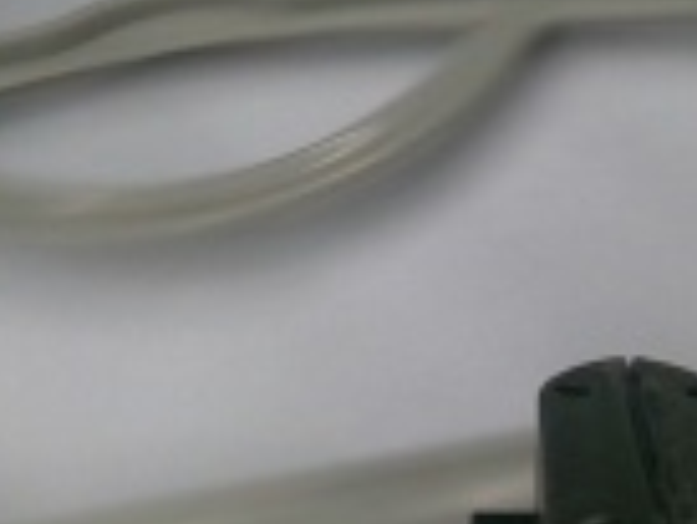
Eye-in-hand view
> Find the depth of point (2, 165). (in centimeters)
~20.3 cm
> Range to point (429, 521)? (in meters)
~0.155 m
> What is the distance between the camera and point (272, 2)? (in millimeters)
~212 mm
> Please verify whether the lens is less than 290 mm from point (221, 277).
yes
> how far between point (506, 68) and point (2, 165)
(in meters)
~0.088 m
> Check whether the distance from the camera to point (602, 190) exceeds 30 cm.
no
